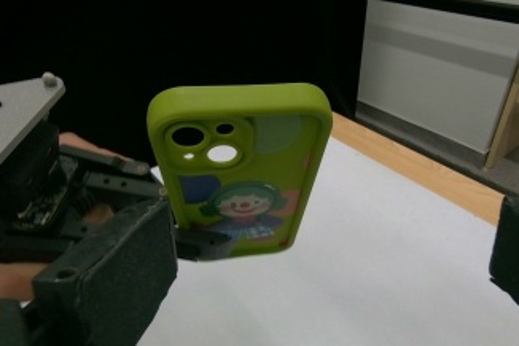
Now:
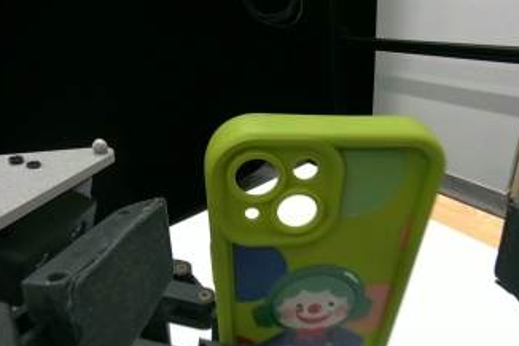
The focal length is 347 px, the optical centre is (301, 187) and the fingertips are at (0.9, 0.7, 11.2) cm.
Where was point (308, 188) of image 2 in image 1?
[228, 141]
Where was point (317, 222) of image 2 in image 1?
[239, 159]
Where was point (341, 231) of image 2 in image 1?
[258, 162]
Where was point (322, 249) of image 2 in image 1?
[245, 173]
